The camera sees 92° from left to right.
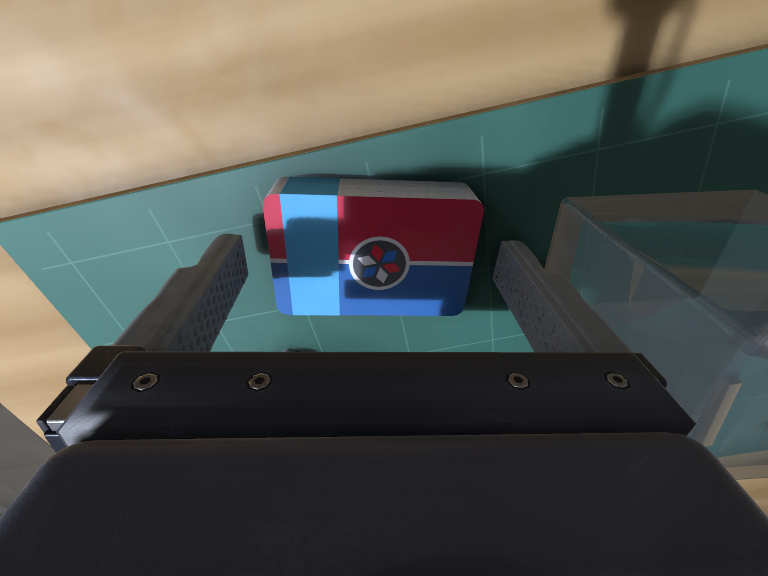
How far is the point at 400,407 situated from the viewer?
66 millimetres

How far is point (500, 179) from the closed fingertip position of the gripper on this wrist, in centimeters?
6.7

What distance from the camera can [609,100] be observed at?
150 millimetres

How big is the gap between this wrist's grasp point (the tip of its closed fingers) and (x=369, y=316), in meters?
0.051

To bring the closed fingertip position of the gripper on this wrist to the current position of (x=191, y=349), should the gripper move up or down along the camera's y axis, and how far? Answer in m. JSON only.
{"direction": "down", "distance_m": 0.032}

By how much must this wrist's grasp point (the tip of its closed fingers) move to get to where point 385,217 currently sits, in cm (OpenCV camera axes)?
(0.5, -1.5, -1.5)

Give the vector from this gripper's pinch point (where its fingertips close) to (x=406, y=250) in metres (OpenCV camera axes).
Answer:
(0.014, -0.002, -0.006)

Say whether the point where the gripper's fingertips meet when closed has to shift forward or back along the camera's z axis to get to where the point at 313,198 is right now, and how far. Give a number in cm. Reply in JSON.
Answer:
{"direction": "back", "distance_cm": 2.1}

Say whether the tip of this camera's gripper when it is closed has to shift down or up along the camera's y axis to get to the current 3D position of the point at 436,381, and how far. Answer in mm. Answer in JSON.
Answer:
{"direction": "down", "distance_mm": 32}

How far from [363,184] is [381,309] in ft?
0.188

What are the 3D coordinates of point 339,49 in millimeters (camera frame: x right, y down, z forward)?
(-17, -93, 143)

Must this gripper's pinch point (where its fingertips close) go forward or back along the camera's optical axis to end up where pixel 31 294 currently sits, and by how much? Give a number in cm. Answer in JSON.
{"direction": "forward", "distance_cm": 3.3}

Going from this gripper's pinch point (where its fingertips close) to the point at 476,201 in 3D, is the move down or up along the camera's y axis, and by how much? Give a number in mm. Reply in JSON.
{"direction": "up", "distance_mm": 21}

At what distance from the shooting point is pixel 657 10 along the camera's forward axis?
0.142 metres

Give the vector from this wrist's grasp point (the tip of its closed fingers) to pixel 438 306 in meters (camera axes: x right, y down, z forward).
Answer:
(0.030, 0.022, 0.011)

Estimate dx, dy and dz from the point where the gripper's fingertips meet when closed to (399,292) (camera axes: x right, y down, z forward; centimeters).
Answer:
(1.2, 1.6, 0.6)

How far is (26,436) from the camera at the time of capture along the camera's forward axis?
4.903 ft

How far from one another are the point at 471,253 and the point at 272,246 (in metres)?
0.085

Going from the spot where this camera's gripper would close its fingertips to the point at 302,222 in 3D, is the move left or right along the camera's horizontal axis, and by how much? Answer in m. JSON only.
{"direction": "left", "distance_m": 0.028}

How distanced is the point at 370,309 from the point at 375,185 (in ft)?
0.185
